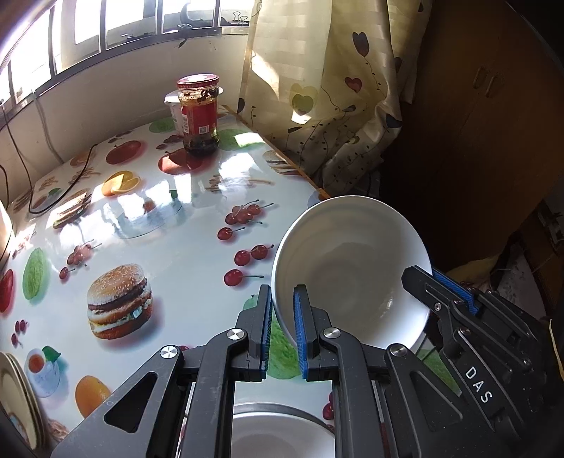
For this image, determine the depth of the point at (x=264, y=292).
about 0.110 meters
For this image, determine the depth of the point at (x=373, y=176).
about 0.696 meters
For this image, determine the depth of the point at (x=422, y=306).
about 0.123 meters
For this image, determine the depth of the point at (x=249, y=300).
about 0.209 meters
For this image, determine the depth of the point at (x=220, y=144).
about 0.361 meters
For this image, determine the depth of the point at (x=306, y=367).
about 0.066 meters
